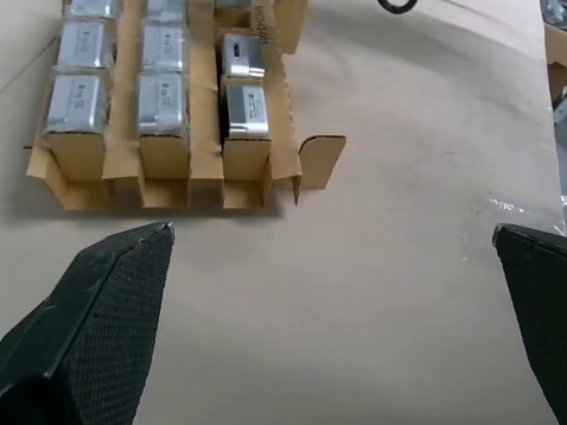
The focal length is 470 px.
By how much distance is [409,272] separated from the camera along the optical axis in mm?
286

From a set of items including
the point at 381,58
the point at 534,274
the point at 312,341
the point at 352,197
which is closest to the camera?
the point at 534,274

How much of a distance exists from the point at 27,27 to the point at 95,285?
367 millimetres

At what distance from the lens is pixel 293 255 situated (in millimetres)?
281

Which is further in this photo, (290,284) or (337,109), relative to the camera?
(337,109)

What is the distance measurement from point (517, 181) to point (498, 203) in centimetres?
3.1

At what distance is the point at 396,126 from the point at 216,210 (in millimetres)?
156

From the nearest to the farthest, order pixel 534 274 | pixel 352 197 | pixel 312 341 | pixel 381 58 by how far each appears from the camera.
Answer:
pixel 534 274 < pixel 312 341 < pixel 352 197 < pixel 381 58

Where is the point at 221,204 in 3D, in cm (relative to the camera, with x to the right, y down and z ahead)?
(-3.6, -0.5, 27.4)

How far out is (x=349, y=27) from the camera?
416 millimetres

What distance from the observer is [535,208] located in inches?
12.95

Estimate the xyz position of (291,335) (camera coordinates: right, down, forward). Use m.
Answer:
(0.004, 0.066, 0.253)

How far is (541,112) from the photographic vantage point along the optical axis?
387mm

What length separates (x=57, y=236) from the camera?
0.881 ft

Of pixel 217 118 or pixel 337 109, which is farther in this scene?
pixel 337 109

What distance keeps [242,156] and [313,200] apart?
0.07 meters

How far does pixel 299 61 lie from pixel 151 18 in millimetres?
137

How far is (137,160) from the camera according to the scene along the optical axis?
236 millimetres

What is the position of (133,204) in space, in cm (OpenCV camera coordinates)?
(-8.8, -0.5, 27.6)

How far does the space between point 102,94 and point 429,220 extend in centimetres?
21.4

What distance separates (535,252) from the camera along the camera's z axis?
8.1 cm

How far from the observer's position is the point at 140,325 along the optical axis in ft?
0.28

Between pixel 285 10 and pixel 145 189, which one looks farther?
pixel 285 10
